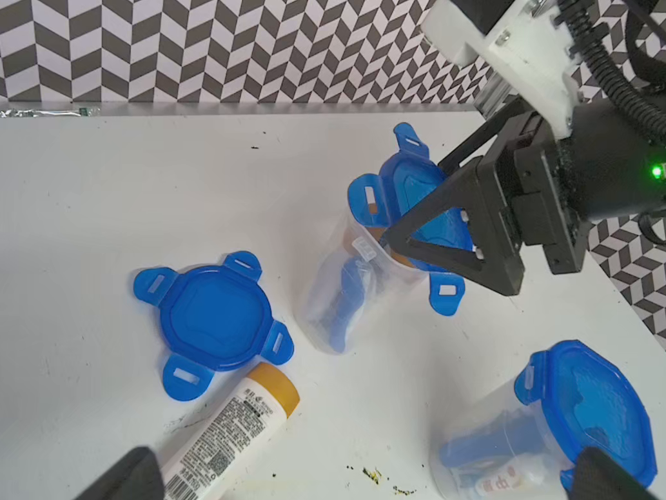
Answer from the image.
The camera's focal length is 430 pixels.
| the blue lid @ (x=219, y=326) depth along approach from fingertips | 20.5cm. |
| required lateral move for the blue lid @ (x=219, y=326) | Left. |
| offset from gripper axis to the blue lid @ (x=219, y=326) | 9.9cm to the left; 14.2cm down. |
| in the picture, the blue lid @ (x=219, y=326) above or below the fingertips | Above. |
